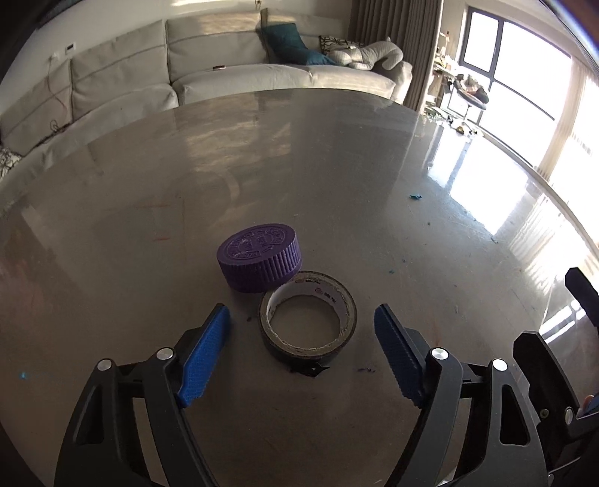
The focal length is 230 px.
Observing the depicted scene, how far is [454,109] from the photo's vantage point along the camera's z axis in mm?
2329

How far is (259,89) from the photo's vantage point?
948 mm

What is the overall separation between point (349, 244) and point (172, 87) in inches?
52.37

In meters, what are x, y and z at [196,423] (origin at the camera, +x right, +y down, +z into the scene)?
(-0.051, 0.085, 0.081)

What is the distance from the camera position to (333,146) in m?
0.265

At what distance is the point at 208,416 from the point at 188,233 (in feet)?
0.412

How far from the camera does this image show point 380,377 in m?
0.104

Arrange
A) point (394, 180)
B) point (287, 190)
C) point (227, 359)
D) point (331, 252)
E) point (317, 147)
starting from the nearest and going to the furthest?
point (227, 359)
point (331, 252)
point (287, 190)
point (394, 180)
point (317, 147)

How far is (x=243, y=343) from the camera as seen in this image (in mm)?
112

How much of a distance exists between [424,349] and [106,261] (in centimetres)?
21.3

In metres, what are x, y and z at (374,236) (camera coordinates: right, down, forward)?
(0.056, -0.010, 0.168)

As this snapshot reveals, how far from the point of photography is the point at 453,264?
0.512 feet

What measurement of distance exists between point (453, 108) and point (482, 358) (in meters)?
3.742

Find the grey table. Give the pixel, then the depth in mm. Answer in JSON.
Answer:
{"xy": [149, 224], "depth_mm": 162}

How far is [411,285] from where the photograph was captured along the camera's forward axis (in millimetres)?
142

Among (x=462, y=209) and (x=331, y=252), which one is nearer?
(x=331, y=252)

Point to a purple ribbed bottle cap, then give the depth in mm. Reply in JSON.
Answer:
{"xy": [260, 257], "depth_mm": 109}

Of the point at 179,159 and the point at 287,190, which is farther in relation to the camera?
the point at 179,159

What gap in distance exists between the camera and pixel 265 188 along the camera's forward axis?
19.6 centimetres
